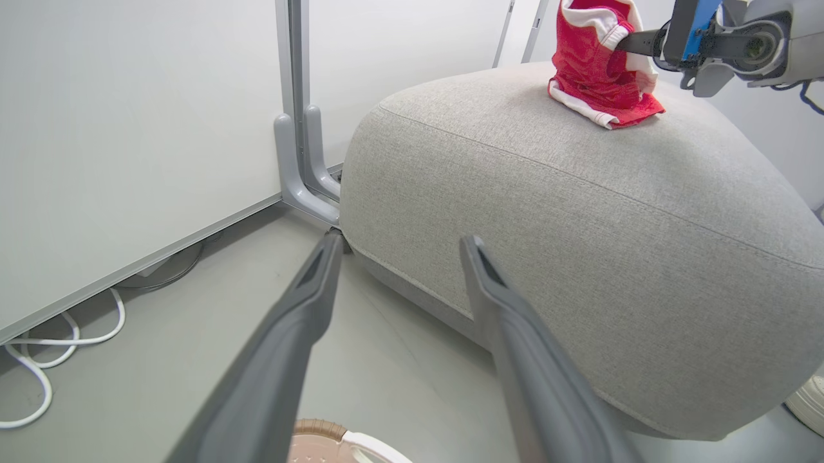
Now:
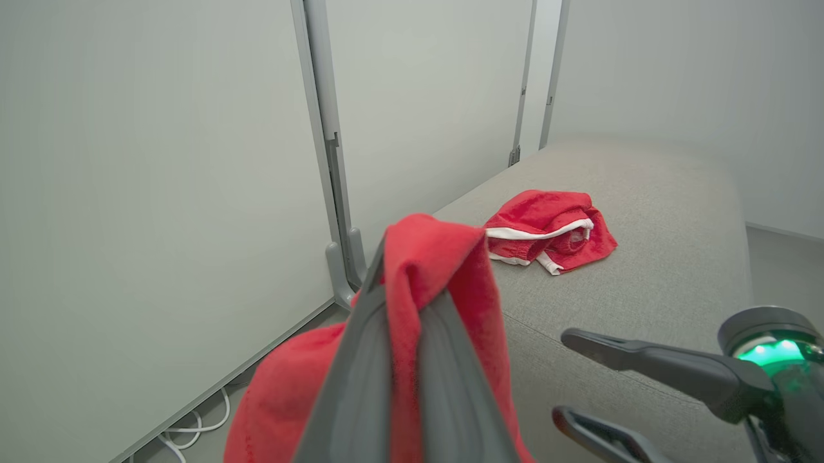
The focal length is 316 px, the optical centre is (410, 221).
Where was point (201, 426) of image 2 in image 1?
[78, 337]
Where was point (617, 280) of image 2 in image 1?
[677, 141]
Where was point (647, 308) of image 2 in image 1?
[721, 168]
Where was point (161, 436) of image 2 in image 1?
[12, 348]
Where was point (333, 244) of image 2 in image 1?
[285, 117]
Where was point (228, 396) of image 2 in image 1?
[123, 302]
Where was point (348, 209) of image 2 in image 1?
[307, 75]
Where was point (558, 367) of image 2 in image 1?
[624, 229]
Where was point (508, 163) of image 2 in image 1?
hidden
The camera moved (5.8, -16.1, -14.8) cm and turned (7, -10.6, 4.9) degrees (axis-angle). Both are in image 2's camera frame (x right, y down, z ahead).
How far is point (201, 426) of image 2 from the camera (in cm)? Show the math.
Match in image 1: (78, 337)
Lens distortion: too large to triangulate
Depth by eye: about 62.6 cm
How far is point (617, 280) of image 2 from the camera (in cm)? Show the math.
Match in image 1: (677, 141)
Lens distortion: too large to triangulate
Depth by eye: about 43.8 cm
